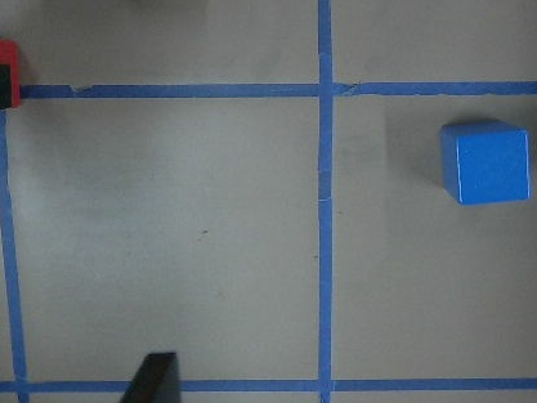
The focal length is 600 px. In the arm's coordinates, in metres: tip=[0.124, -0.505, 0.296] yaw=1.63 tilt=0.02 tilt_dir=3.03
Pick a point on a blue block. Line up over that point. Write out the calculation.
Blue block: pixel (486, 160)
Going straight down, the gripper lands at: (328, 187)
Offset right in the image ~ 0.106 m
Offset up in the image ~ 0.025 m
Image right, in the arm's axes = (cos(yaw), sin(yaw)) = (cos(1.63), sin(1.63)) = (-0.059, 0.998)
Image up, in the arm's axes = (-sin(yaw), cos(yaw)) = (-0.998, -0.059)
Move = offset right * image right + offset up * image up = 0.106 * (-0.059, 0.998) + 0.025 * (-0.998, -0.059) = (-0.031, 0.104) m
Goal = tip + move = (0.124, -0.505) + (-0.031, 0.104) = (0.093, -0.401) m
Length of the move = sqrt((-0.031)**2 + 0.104**2) = 0.109 m
Already lined up (within 0.02 m)? 0.109 >= 0.02, so no
